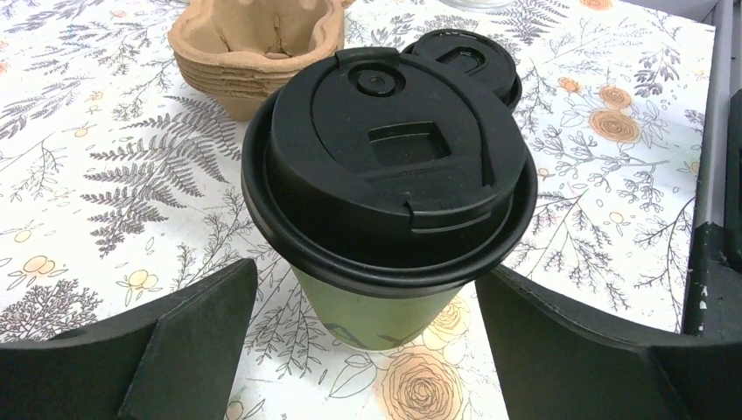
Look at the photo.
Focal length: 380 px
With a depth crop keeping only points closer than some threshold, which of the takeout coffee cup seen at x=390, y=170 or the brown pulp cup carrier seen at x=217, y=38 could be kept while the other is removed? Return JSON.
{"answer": "the takeout coffee cup"}
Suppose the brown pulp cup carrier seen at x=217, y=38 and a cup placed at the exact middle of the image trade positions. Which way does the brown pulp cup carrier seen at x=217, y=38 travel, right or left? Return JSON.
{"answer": "right"}
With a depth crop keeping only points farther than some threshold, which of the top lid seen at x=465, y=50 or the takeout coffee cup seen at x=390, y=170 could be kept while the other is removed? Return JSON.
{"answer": "the top lid"}
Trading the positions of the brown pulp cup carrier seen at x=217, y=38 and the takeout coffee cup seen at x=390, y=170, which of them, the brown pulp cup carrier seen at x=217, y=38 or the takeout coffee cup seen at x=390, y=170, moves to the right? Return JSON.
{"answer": "the brown pulp cup carrier"}
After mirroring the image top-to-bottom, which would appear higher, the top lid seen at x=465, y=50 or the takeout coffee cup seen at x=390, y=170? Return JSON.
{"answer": "the takeout coffee cup"}
